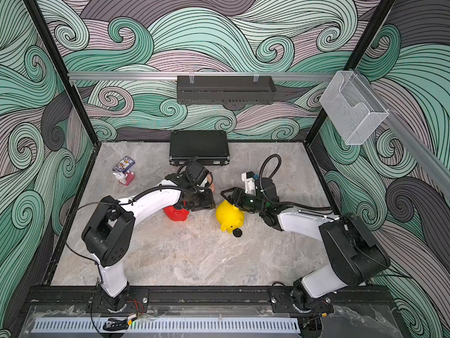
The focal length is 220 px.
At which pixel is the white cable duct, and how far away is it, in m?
(88, 325), 0.709 m
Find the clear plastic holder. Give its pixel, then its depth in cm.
(351, 107), 81.3 cm
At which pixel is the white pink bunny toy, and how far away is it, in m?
(125, 178), 1.028 m
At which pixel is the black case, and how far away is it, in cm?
(211, 147), 114.9 cm
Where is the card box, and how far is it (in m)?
(123, 165), 1.108 m
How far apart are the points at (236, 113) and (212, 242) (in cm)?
64.5
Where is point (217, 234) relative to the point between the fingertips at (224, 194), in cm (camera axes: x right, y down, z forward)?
-2.8, 15.6, -0.7
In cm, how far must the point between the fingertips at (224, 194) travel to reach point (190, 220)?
18.2
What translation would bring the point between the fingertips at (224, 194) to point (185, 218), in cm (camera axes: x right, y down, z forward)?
-15.9, 10.1, 1.5
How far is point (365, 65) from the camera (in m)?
0.874
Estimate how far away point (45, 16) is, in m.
0.810
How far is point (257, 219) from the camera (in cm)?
94.4
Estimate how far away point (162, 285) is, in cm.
78.5
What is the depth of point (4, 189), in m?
0.676
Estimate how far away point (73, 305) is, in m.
0.738
